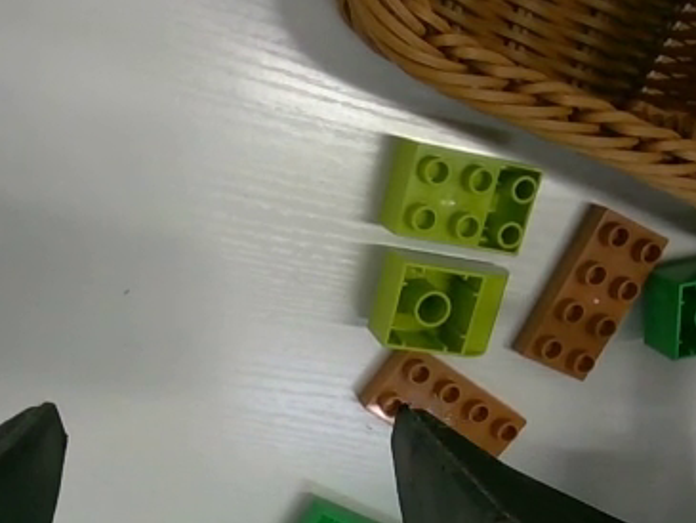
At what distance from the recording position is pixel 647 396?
32.7 centimetres

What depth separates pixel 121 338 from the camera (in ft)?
0.853

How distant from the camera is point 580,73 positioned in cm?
27.4

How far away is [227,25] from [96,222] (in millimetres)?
77

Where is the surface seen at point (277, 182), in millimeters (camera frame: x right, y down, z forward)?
(-25, -27, 261)

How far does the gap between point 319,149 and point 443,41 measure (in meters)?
0.071

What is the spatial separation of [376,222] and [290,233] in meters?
0.031

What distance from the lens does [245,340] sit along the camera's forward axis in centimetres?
27.3

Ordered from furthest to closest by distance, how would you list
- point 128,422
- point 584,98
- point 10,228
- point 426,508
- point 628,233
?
point 628,233, point 128,422, point 10,228, point 584,98, point 426,508

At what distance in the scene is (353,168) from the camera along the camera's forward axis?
26.7 cm

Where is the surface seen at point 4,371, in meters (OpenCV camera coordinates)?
(-0.122, 0.039, 0.251)

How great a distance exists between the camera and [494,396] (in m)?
0.307

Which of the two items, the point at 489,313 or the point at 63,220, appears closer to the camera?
the point at 63,220

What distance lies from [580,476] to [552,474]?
0.046 feet

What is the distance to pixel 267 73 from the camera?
0.822ft

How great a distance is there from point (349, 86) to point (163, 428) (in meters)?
0.141

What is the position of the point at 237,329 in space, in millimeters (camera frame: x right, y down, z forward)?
(-41, 25, 271)

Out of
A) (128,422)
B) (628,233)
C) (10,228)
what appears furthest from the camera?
(628,233)

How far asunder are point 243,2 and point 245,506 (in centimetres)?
18.7

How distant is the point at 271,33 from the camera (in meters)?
0.248

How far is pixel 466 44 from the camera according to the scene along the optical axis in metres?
0.206

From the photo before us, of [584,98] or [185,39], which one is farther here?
[185,39]

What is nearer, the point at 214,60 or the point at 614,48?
the point at 214,60
